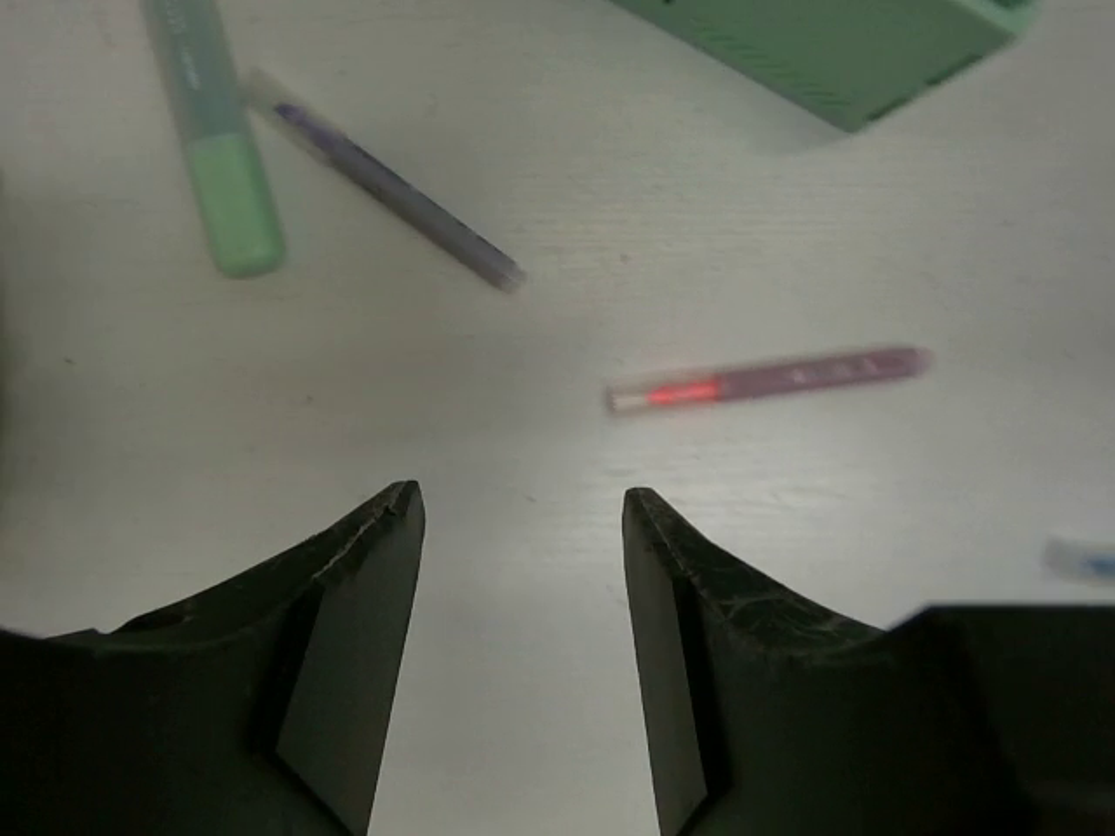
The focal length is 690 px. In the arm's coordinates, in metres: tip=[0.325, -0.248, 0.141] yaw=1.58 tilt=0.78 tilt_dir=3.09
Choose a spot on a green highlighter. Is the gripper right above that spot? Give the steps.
Green highlighter: pixel (187, 33)
Spot straight below the gripper: (515, 436)
Gap right in the picture: about -0.117 m
Gap up in the picture: about 0.146 m
Picture right, in the arm's axes = (cos(yaw), sin(yaw)) = (cos(1.58), sin(1.58)) = (-0.009, 1.000)
Picture up, in the arm's axes = (-sin(yaw), cos(yaw)) = (-1.000, -0.009)
Move = gap right * picture right + gap up * picture up = -0.117 * (-0.009, 1.000) + 0.146 * (-1.000, -0.009) = (-0.145, -0.118) m
Target = tip + move = (0.325, -0.248) + (-0.145, -0.118) = (0.180, -0.366) m
Length of the move = sqrt((-0.145)^2 + (-0.118)^2) = 0.187 m
Lined up (within 0.02 m)? 0.187 >= 0.02, so no
